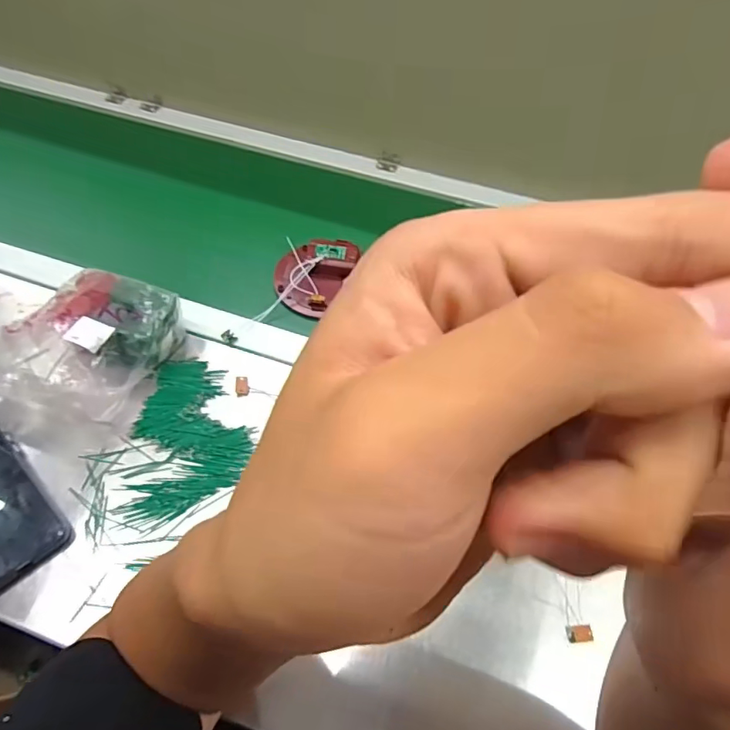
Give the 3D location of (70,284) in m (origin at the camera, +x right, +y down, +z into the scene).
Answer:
(-0.293, -0.077, 0.511)

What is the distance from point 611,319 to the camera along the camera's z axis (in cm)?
6.5

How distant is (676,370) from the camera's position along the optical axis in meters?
0.066

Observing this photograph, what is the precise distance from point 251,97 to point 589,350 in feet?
3.916

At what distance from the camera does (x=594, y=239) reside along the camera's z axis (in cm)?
8.5

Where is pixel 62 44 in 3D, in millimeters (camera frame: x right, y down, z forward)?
(-491, -517, 861)

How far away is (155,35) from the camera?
36.47 inches

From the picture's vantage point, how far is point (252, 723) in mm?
393

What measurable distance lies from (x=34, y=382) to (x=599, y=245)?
52.7 centimetres

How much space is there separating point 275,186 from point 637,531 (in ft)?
3.529

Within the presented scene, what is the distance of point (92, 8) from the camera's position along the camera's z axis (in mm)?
840

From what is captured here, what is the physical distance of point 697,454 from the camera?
74 mm

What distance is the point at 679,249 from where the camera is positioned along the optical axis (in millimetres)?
79

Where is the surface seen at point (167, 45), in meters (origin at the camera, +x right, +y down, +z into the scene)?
(-0.353, -0.566, 0.946)

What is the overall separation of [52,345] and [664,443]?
0.582 metres

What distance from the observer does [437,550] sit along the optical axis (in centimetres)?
7.2

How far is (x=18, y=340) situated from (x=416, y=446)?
52.3 centimetres

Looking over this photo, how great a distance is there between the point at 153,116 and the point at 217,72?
0.265 meters
